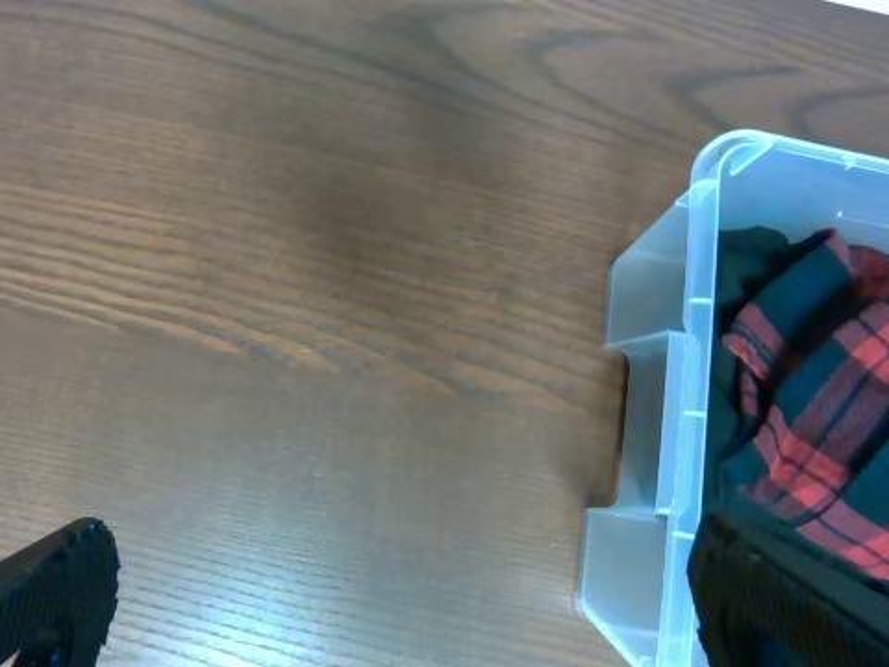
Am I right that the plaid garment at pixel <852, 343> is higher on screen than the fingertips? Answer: yep
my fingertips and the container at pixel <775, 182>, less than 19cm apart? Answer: nope
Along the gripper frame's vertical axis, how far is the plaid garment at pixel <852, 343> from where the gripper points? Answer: down: 6.2cm
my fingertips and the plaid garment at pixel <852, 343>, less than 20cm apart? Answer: nope
